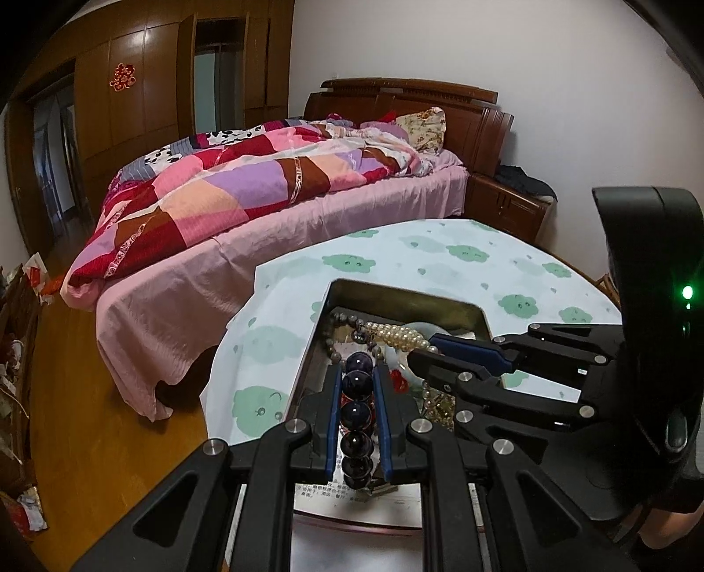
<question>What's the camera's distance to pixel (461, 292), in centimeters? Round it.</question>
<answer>33 centimeters</answer>
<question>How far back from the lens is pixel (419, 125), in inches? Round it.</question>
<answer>59 inches</answer>
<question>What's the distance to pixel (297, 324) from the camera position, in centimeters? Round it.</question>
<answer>26 centimeters</answer>
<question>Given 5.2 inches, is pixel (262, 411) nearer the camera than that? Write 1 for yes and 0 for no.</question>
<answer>0</answer>
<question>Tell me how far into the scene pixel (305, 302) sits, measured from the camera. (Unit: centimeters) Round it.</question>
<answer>28 centimeters</answer>
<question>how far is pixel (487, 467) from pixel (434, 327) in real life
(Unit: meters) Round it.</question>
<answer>0.20 meters</answer>
